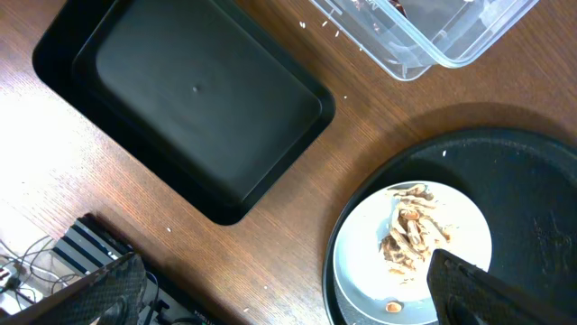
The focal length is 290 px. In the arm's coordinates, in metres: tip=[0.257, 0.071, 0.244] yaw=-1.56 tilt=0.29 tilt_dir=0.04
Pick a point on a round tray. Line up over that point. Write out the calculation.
Round tray: pixel (533, 199)
Going straight down, the gripper lands at: (290, 158)
Offset right in the image ~ 0.293 m
Offset up in the image ~ -0.046 m
Image right, in the arm's axes = (cos(yaw), sin(yaw)) = (cos(-1.56), sin(-1.56)) = (0.011, -1.000)
Image up, in the arm's axes = (-sin(yaw), cos(yaw)) = (1.000, 0.011)
Move = offset right * image right + offset up * image up = 0.293 * (0.011, -1.000) + (-0.046) * (1.000, 0.011) = (-0.043, -0.294) m
New position = tip + move = (0.257, 0.071) + (-0.043, -0.294) = (0.214, -0.223) m
Length of the move = sqrt((-0.043)**2 + (-0.294)**2) = 0.297 m
Lined up before the move (within 0.02 m)? 0.297 >= 0.02, so no
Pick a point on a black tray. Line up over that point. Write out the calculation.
Black tray: pixel (199, 107)
Going straight down, the gripper lands at: (290, 158)
Offset right in the image ~ -0.105 m
Offset up in the image ~ 0.055 m
Image right, in the arm's axes = (cos(yaw), sin(yaw)) = (cos(-1.56), sin(-1.56)) = (0.011, -1.000)
Image up, in the arm's axes = (-sin(yaw), cos(yaw)) = (1.000, 0.011)
Move = offset right * image right + offset up * image up = -0.105 * (0.011, -1.000) + 0.055 * (1.000, 0.011) = (0.054, 0.106) m
New position = tip + move = (0.257, 0.071) + (0.054, 0.106) = (0.311, 0.177) m
Length of the move = sqrt(0.054**2 + 0.106**2) = 0.119 m
Lined up before the move (within 0.02 m)? 0.119 >= 0.02, so no
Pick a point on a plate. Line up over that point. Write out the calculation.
Plate: pixel (370, 262)
Going straight down, the gripper lands at: (290, 158)
Offset right in the image ~ 0.101 m
Offset up in the image ~ -0.130 m
Image right, in the arm's axes = (cos(yaw), sin(yaw)) = (cos(-1.56), sin(-1.56)) = (0.011, -1.000)
Image up, in the arm's axes = (-sin(yaw), cos(yaw)) = (1.000, 0.011)
Move = offset right * image right + offset up * image up = 0.101 * (0.011, -1.000) + (-0.130) * (1.000, 0.011) = (-0.129, -0.102) m
New position = tip + move = (0.257, 0.071) + (-0.129, -0.102) = (0.128, -0.031) m
Length of the move = sqrt((-0.129)**2 + (-0.102)**2) = 0.164 m
Lined up before the move (within 0.02 m)? 0.164 >= 0.02, so no
